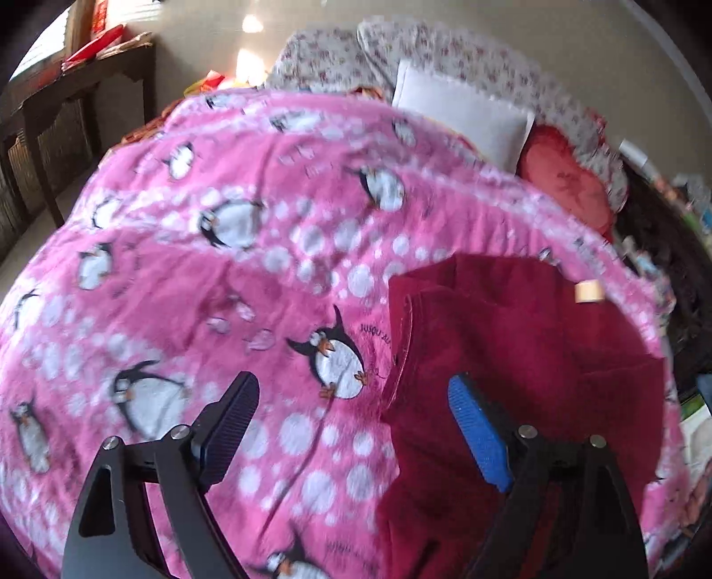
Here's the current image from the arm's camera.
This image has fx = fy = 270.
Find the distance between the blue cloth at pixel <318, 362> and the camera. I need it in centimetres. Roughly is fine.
No blue cloth in view, so I can't say.

Give the depth of the spot at <341, 332> relative to the camera. I need it in centimetres. Roughly is fine.
It's 17 cm away.

What depth would a depth sensor at the camera report for the spot at <385, 92>, in centimetres? Roughly is fine.
Approximately 59 cm.

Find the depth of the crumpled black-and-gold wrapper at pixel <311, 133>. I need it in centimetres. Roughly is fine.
I can't see the crumpled black-and-gold wrapper here.

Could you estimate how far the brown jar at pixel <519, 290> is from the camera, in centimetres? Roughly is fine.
I can't spot any brown jar.

Quick one: the spot at <175, 307> or the small tan tag, which is farther out from the camera?
Farther: the small tan tag

What depth would a depth sensor at the camera report for the white pillow at pixel <463, 120>, in centimetres? Roughly is fine.
Somewhere near 53 cm.

For this image, determine the depth of the pink blanket at pixel <186, 285>. I need it in centimetres. Roughly is fine.
15 cm.

Which is further into the scene, the spot at <159, 236> or the dark red garment at pixel <512, 356>?
The spot at <159, 236>.

